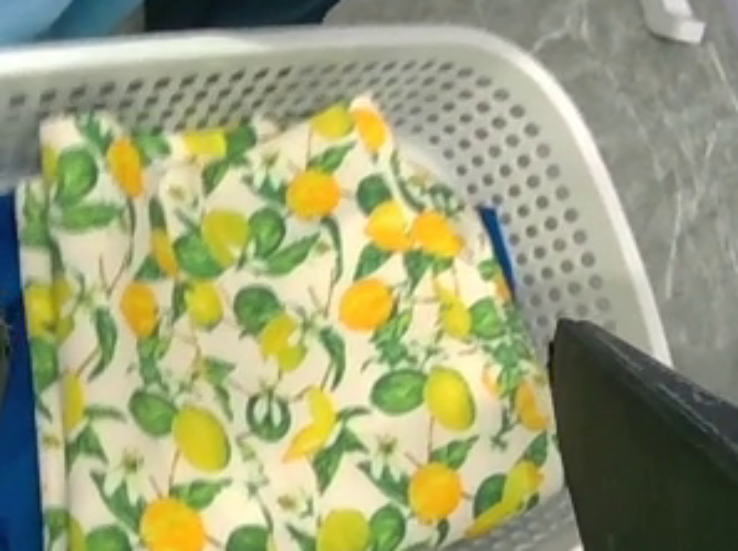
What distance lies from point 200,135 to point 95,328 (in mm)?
121

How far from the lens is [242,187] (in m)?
0.407

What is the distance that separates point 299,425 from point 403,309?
65mm

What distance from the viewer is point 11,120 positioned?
1.123ft

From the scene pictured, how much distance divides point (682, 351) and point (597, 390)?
518mm

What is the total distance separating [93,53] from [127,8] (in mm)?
32

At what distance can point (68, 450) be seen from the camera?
0.323m

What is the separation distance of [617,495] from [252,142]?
327 mm

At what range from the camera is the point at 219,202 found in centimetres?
40.1

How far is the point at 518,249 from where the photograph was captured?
1.674ft

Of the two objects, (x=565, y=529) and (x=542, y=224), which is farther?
(x=542, y=224)

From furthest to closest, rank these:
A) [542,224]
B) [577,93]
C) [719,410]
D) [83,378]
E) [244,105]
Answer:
1. [577,93]
2. [542,224]
3. [244,105]
4. [83,378]
5. [719,410]

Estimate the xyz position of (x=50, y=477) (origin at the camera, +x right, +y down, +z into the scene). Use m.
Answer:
(-0.110, 0.070, 0.334)

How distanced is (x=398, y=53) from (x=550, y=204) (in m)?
0.117

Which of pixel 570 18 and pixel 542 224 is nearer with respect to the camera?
pixel 542 224

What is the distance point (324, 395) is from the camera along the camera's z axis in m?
0.372

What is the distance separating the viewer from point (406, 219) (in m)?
0.401

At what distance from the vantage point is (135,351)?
33.7 centimetres

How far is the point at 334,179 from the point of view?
0.405 m

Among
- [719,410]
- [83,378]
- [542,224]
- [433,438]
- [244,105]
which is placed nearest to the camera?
[719,410]

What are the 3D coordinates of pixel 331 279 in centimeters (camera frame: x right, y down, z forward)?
(-1.5, 0.1, 39.5)

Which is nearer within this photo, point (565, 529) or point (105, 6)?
point (105, 6)

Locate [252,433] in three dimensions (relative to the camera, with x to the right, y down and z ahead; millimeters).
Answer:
(-42, 57, 353)
